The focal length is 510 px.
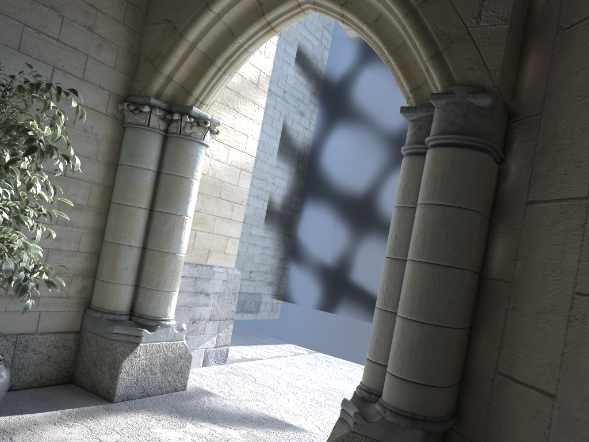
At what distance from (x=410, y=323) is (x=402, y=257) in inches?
13.1

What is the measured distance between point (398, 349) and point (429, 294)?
252 mm

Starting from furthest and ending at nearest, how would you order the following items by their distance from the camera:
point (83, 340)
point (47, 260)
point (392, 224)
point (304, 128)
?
point (304, 128), point (83, 340), point (47, 260), point (392, 224)

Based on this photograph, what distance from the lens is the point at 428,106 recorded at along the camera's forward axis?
7.33 feet

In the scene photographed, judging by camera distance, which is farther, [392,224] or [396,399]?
[392,224]

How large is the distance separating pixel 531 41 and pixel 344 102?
2396 millimetres

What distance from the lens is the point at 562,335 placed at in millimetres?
1694

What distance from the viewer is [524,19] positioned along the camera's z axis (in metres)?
2.19

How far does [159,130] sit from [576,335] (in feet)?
7.87

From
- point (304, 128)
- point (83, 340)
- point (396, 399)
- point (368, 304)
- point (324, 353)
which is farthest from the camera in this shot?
point (324, 353)

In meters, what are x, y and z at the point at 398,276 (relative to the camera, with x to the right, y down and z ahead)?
(0.45, 0.14, 2.21)

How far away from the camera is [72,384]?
3.00 meters

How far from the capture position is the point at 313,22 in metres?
8.06

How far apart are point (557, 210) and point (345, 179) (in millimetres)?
2624

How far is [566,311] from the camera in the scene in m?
1.70

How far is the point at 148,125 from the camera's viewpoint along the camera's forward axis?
9.82ft

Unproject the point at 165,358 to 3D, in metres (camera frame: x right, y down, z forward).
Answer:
(-0.78, 0.69, 3.09)

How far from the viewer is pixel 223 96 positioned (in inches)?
148

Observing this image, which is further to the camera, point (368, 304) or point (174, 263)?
point (368, 304)

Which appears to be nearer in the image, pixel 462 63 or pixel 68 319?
pixel 462 63

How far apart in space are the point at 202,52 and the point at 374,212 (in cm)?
191

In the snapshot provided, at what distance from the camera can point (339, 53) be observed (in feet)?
14.9

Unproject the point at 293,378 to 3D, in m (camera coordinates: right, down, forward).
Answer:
(-0.01, 1.09, 4.14)
